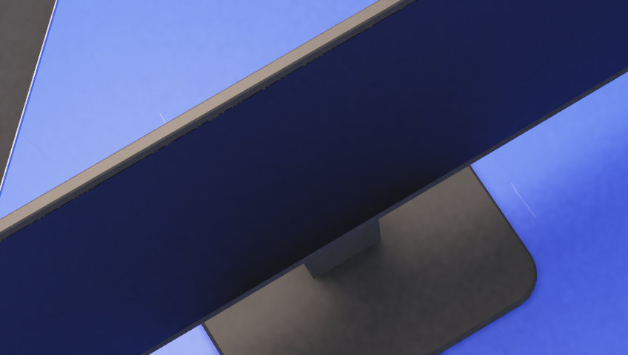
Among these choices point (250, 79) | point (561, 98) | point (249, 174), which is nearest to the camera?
point (250, 79)

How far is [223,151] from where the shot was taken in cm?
144.6

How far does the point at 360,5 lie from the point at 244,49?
0.090 metres

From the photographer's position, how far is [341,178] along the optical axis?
1589mm

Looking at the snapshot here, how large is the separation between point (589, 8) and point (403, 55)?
0.527 ft

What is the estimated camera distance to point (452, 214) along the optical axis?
69.55 inches

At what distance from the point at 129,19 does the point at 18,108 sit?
638 mm

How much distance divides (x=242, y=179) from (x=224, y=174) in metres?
0.023

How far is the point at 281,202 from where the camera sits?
1565 millimetres

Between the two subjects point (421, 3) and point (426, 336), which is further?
point (426, 336)

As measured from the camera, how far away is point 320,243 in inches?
65.74

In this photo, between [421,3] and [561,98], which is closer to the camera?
[421,3]

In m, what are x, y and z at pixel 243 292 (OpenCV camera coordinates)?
(-0.047, 0.076, 1.668)

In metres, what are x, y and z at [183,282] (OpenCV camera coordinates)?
(-0.082, 0.066, 1.591)

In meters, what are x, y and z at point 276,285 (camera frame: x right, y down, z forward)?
(-0.026, 0.075, 1.757)

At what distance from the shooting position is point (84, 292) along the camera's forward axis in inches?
59.52

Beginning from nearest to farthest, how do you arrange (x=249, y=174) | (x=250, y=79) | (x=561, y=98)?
(x=250, y=79) < (x=249, y=174) < (x=561, y=98)

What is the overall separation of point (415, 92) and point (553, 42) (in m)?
0.112

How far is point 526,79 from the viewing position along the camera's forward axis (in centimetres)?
162.2

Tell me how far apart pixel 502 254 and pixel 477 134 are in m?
0.128

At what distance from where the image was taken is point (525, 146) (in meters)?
1.792

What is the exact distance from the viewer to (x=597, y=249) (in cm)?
176.1

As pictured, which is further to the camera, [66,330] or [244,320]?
[244,320]
